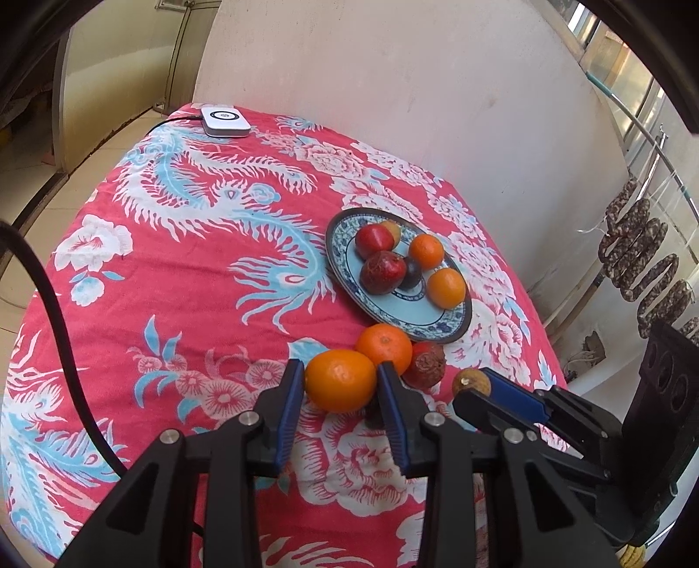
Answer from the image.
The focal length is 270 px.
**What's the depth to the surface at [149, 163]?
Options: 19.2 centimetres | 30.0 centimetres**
19.2 centimetres

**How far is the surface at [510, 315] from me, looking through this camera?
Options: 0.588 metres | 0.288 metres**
0.288 metres

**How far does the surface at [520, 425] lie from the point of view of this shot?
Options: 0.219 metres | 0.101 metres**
0.101 metres

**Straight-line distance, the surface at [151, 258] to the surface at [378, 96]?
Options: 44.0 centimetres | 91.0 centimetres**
44.0 centimetres

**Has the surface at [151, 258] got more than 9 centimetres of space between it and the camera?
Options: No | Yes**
Yes

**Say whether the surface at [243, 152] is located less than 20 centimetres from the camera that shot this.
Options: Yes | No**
No

